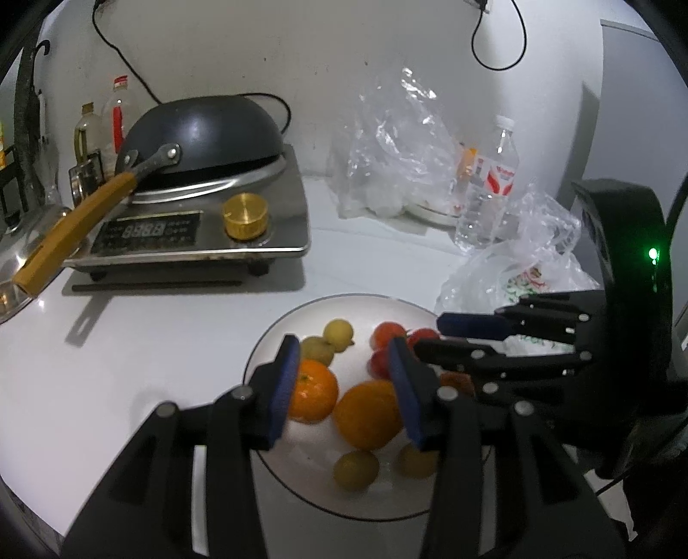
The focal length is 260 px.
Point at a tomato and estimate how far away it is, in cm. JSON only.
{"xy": [388, 329], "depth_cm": 20.1}
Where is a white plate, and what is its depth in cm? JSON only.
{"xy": [302, 459], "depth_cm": 13.2}
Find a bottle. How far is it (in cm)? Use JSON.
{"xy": [490, 183], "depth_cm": 31.7}
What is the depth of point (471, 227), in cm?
37.1
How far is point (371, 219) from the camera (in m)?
0.437
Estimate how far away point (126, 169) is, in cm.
21.0
